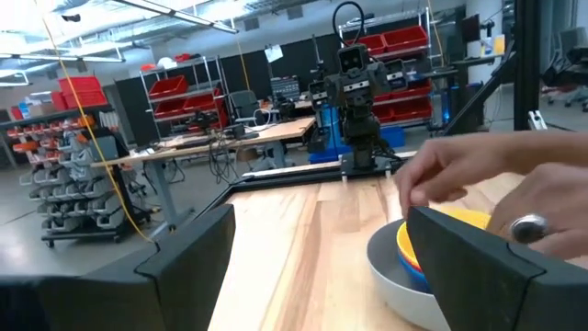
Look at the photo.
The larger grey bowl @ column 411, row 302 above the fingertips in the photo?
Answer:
No.
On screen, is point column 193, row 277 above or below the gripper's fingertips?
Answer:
In the picture, point column 193, row 277 is below the gripper's fingertips.
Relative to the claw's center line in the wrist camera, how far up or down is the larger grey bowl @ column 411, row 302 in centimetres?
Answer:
Jog 16.8 cm down.
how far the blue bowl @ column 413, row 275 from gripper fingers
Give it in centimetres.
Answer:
Approximately 25.7 cm.
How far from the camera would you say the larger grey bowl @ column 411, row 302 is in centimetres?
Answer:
Roughly 29.0 cm from the viewpoint.
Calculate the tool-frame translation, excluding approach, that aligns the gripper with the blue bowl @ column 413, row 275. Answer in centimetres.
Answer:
Move 11.5 cm right and 16.1 cm down.
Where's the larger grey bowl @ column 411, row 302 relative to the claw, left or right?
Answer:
Right, as far as I can tell.
